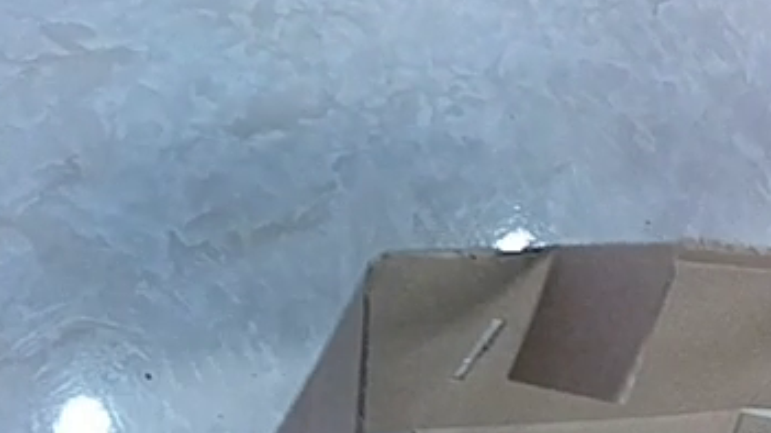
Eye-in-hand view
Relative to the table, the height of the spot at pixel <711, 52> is 0.0 centimeters.
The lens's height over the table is 31.6 centimeters.
